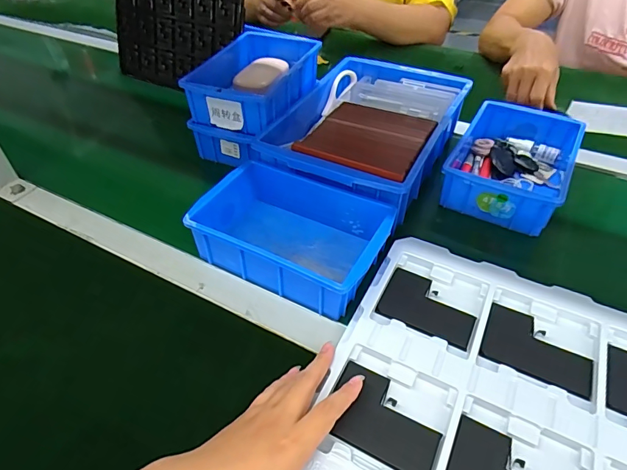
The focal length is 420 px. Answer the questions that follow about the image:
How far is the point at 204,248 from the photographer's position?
478 millimetres

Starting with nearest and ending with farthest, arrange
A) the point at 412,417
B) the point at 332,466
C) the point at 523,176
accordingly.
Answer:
1. the point at 332,466
2. the point at 412,417
3. the point at 523,176

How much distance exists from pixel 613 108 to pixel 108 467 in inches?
35.39

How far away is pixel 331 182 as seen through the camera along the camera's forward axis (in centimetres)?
50.8

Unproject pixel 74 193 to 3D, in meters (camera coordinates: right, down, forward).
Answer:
(-0.747, -0.130, 1.278)

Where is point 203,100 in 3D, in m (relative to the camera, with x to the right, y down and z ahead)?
(-0.153, -0.188, 0.580)

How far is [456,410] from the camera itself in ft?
1.157

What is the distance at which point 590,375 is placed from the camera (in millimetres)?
384

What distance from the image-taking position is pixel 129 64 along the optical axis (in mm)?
870

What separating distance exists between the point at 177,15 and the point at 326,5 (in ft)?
0.979

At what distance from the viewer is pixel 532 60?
27.50 inches

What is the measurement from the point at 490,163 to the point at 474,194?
10.6 centimetres

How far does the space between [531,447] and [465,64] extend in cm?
77.2

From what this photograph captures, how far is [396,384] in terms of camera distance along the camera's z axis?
37.4 centimetres

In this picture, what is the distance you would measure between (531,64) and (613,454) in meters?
0.580

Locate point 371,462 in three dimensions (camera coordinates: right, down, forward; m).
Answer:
(0.044, 0.176, 0.328)

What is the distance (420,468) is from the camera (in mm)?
326

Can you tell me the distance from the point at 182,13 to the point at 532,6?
2.365 ft

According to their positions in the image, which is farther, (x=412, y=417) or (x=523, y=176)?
(x=523, y=176)

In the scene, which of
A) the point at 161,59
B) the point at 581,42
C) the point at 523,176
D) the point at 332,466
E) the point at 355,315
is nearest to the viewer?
the point at 332,466

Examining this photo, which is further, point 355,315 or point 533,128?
point 533,128

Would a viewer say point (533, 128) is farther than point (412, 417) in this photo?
Yes

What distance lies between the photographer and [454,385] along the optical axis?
36.9cm
